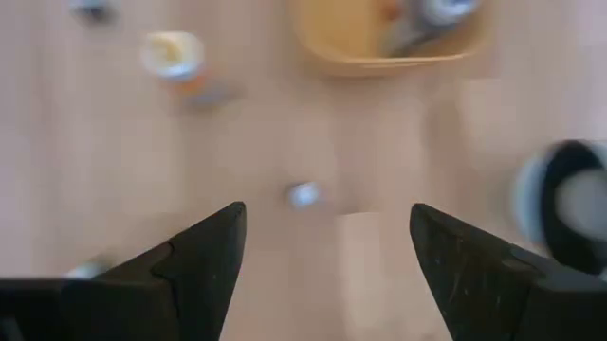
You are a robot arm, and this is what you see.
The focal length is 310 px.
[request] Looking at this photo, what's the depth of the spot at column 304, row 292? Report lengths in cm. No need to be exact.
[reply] Around 28 cm
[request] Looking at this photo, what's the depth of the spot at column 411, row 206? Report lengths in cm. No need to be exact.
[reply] Around 30 cm
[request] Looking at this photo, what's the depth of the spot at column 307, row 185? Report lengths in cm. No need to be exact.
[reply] Around 29 cm
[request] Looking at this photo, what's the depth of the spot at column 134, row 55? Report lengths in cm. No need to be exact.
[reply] Around 26 cm
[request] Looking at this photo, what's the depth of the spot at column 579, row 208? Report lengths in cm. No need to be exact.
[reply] Around 23 cm
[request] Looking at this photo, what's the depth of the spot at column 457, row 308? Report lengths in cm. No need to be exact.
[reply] Around 8 cm
